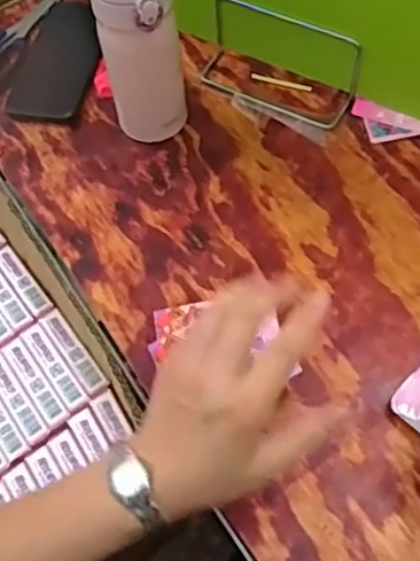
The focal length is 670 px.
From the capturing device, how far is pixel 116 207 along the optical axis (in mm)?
610

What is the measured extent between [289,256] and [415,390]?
146 millimetres

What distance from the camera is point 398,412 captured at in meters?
0.50

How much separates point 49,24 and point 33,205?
0.764 feet

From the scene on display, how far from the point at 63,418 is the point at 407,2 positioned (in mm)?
498

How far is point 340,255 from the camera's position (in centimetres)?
57.7

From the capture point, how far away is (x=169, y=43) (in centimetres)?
54.9

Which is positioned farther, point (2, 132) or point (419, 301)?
point (2, 132)

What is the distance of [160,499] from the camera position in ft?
1.28

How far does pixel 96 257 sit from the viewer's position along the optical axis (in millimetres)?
588

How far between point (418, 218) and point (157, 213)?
0.23m

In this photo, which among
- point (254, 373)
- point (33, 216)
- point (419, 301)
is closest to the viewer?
point (254, 373)

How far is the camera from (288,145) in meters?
0.63

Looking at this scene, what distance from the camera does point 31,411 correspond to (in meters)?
0.58

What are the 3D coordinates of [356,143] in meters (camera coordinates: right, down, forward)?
(0.135, -0.127, 0.626)

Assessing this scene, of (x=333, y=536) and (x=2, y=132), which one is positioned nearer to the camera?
(x=333, y=536)

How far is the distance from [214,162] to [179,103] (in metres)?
0.06

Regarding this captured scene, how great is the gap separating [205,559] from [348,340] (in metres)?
0.65

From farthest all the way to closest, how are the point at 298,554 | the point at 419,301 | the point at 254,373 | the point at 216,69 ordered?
the point at 216,69
the point at 419,301
the point at 298,554
the point at 254,373

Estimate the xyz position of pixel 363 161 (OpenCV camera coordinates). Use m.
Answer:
(0.139, -0.109, 0.616)

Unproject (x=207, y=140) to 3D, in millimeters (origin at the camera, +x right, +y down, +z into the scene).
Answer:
(-3, -134, 635)

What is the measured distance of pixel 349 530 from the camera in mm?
485
